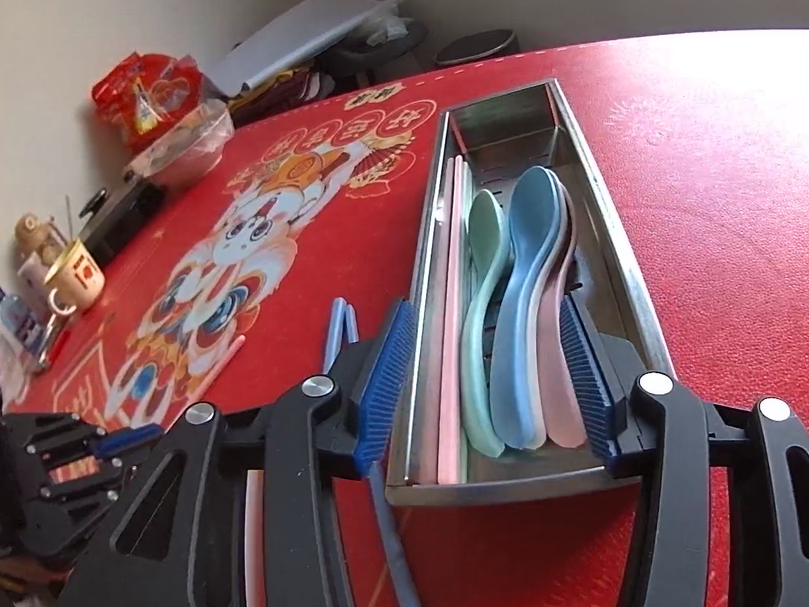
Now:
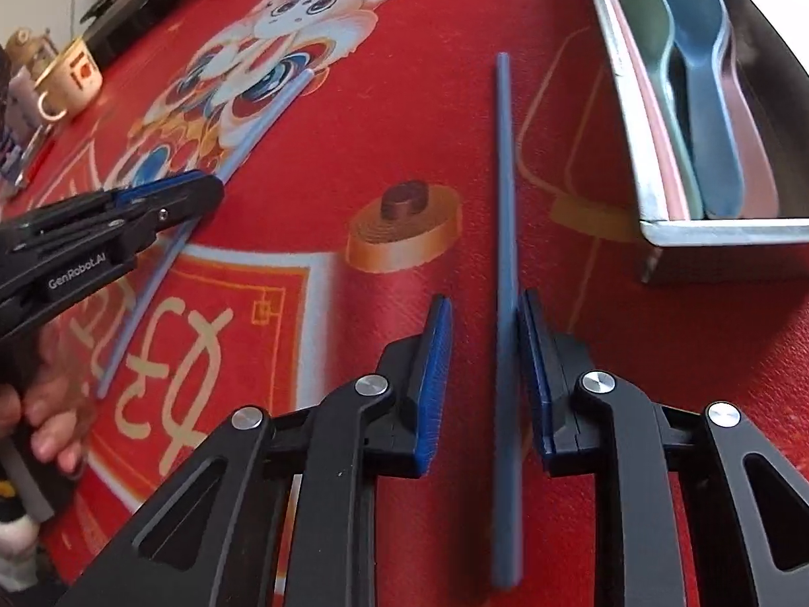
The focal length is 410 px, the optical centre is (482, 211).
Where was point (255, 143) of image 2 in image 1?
[210, 383]
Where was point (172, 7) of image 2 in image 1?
[157, 209]
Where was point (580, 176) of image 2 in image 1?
hidden
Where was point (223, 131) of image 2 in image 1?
[190, 359]
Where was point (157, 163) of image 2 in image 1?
[148, 379]
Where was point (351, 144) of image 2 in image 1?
[270, 383]
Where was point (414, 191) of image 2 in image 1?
hidden
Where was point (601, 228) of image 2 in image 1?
hidden
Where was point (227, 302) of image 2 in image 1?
hidden
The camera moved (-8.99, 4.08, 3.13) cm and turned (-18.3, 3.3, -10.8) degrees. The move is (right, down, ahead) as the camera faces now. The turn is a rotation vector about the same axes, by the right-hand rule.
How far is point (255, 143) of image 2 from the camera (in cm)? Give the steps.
Match in image 1: (210, 383)
Lens distortion: too large to triangulate
Depth ≈ 20.2 cm
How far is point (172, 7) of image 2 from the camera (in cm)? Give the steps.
Match in image 1: (157, 209)
Lens distortion: too large to triangulate
Depth ≈ 45.9 cm
